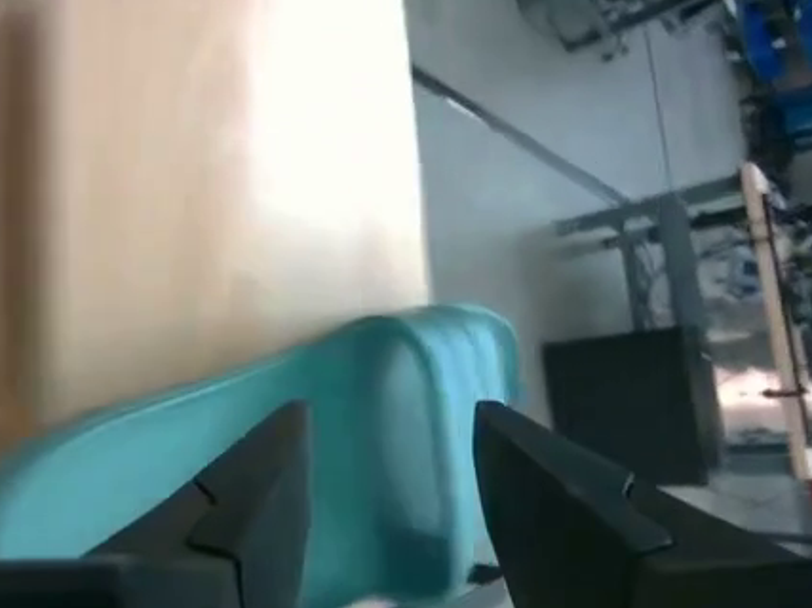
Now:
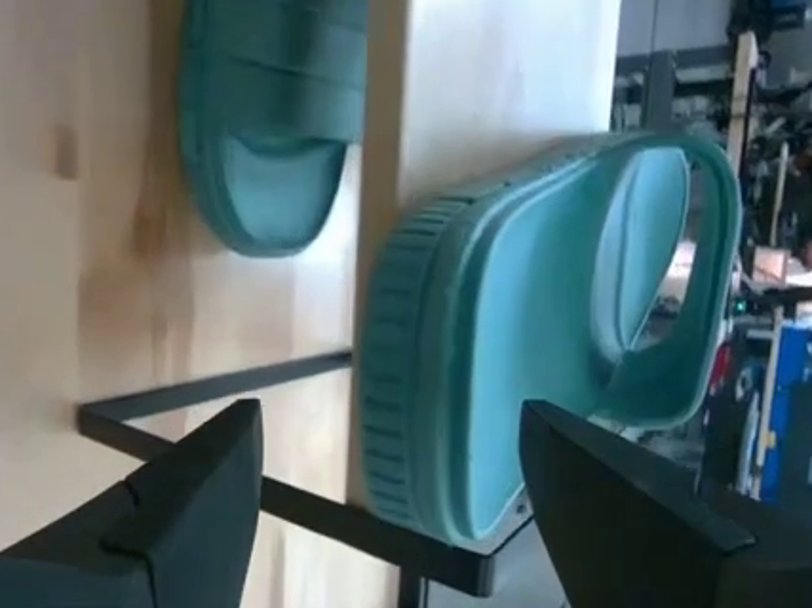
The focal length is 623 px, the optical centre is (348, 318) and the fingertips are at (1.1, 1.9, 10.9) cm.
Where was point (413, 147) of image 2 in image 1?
[82, 360]
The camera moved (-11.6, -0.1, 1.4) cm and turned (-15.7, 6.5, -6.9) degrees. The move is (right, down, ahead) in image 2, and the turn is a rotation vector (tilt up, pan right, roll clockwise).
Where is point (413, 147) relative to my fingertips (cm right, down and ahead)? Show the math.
Match in image 1: (82, 360)
Lens distortion: small
Corrected for the turn = (82, 360) rotated by (15.7, -6.5, 6.9) degrees = (-8, 145)
Disparity in x = -8 − 413 = -421 px
Pixels from centre = -8 − 348 = -356 px
Depth = (focal length × move right − pixels from centre × move ahead) ÷ disparity = (623 × (-11.6) − (-356) × 1.4) ÷ (-421) = (-7226.8 − (-498.4)) ÷ (-421) = -6728.4 ÷ (-421) = 16.0 cm
Right of the camera = (x − centre x) × depth ÷ focal length = (413 − 348) × 16.0 ÷ 623 = 1.7 cm
Down from the camera = (y − centre y) × depth ÷ focal length = (147 − 318) × 16.0 ÷ 623 = -4.4 cm
Offset = (right, down, depth) − fingertips = (1.7, -4.4, 16.0) − (1.1, 1.9, 10.9) = (0.6, -6.3, 5.1) cm
Is that point where the fingertips would close? no
